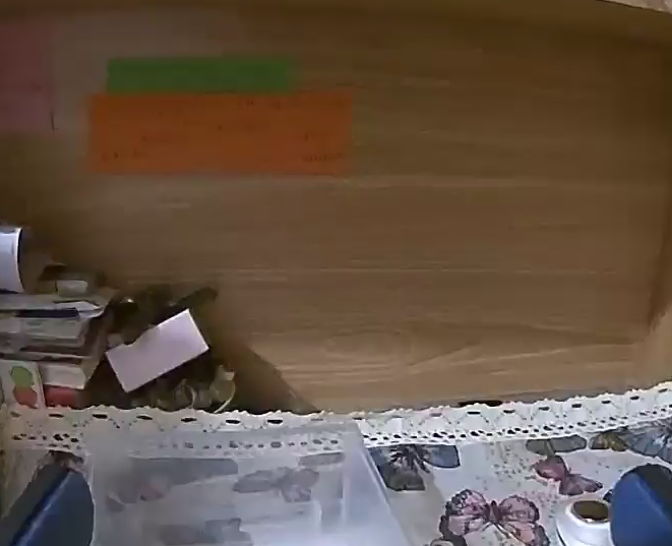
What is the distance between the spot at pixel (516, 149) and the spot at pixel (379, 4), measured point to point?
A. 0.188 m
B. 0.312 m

A. 0.188 m

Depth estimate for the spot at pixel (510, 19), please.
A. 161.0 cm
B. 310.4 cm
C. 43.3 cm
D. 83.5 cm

C. 43.3 cm

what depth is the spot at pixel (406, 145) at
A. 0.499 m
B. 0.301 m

A. 0.499 m

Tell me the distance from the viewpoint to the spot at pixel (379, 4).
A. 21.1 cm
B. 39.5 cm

B. 39.5 cm

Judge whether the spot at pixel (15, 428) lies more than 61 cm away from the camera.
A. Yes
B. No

B. No

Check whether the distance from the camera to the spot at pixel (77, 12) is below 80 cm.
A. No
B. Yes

B. Yes

